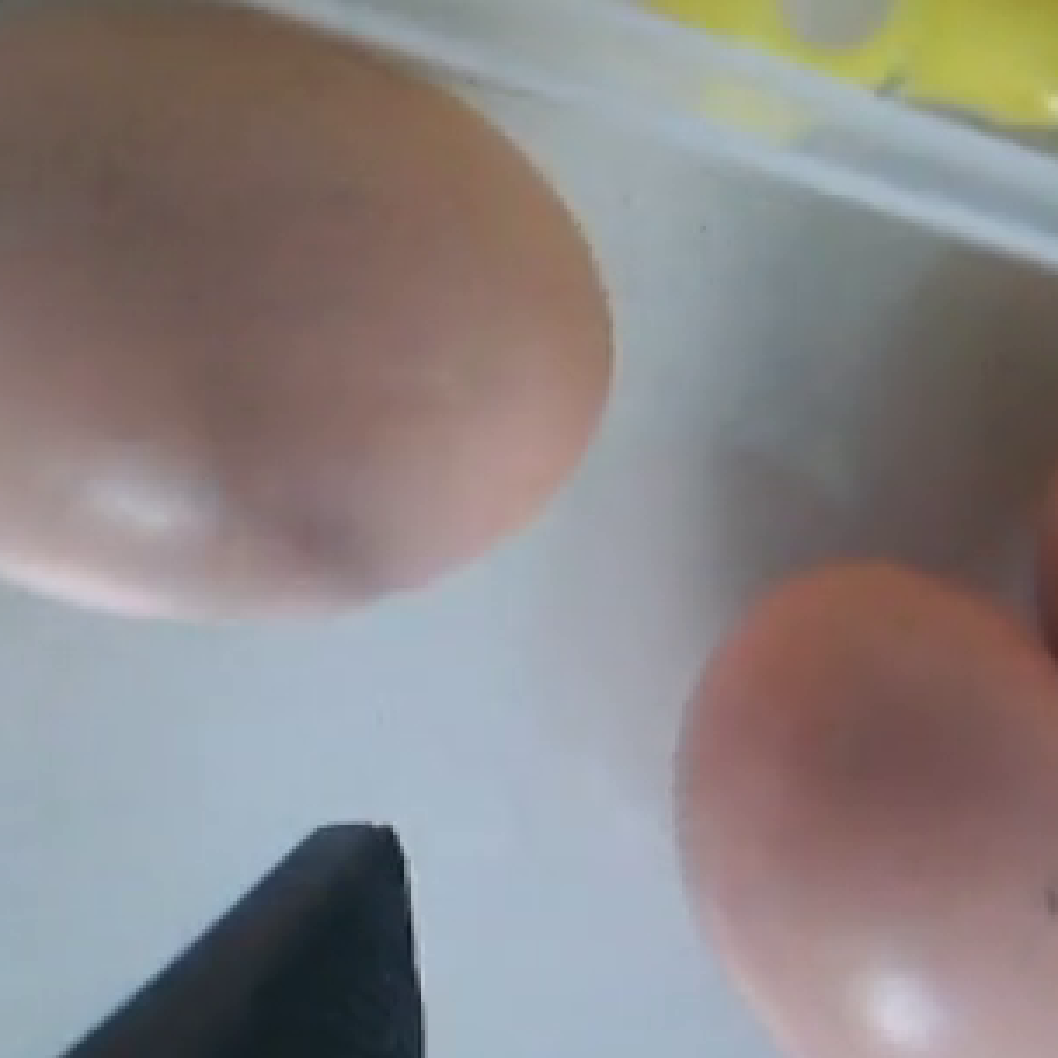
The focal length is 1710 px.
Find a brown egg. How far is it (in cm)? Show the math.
Position in the image: (161, 301)
Edge pixels: (180, 1), (180, 614)
Size in pixels = 614 - 1 = 613 px
Real size ≈ 4.1 cm
Depth = focal length · real size / size in pixels = 1710 · 4.1 / 613 = 11.4 cm
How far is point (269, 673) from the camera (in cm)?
16.2
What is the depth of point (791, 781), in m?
0.145
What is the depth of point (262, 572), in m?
0.118
